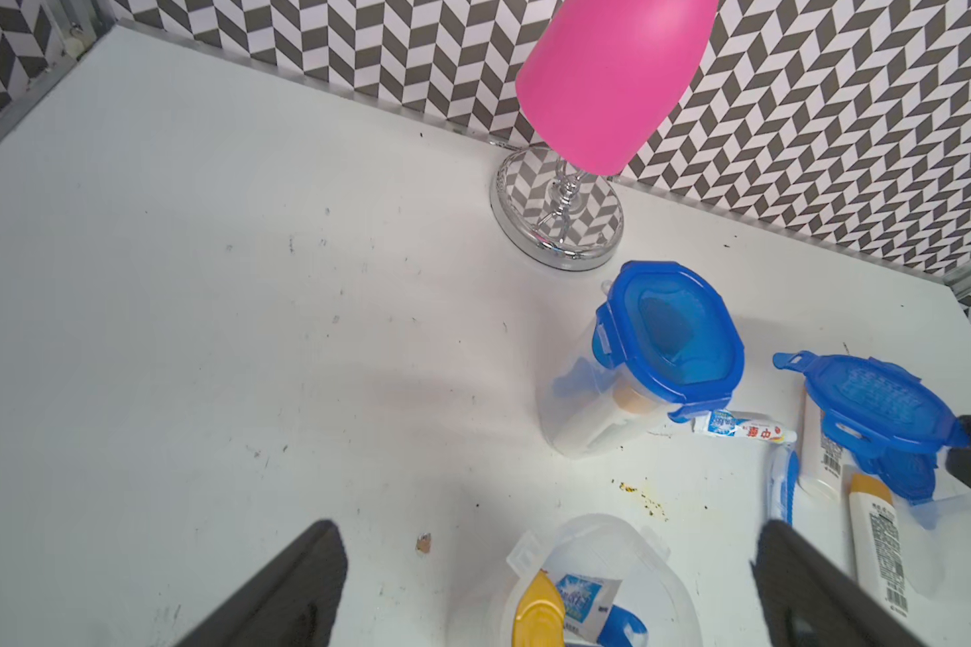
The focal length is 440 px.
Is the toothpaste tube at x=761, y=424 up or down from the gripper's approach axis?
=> down
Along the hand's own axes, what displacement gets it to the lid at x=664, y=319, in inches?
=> 3.0 in right, then 1.8 in down, then 6.1 in forward
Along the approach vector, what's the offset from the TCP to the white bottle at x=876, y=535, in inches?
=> 7.3 in
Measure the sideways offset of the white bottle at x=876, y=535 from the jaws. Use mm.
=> 295 mm right
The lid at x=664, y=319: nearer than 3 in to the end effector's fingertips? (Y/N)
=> N
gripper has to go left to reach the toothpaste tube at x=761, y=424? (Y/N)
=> N
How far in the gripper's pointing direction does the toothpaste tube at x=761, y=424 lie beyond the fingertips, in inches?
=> 9.7 in
